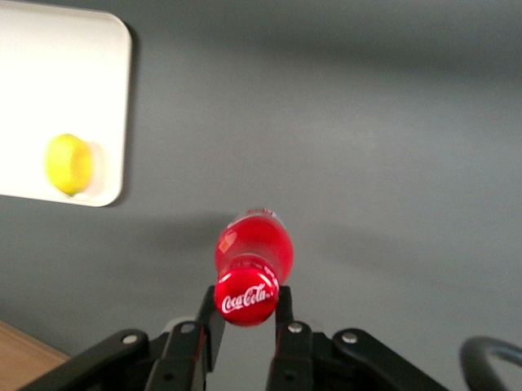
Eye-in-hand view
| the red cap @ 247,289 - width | 2.6 cm |
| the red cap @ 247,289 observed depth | 12.8 cm |
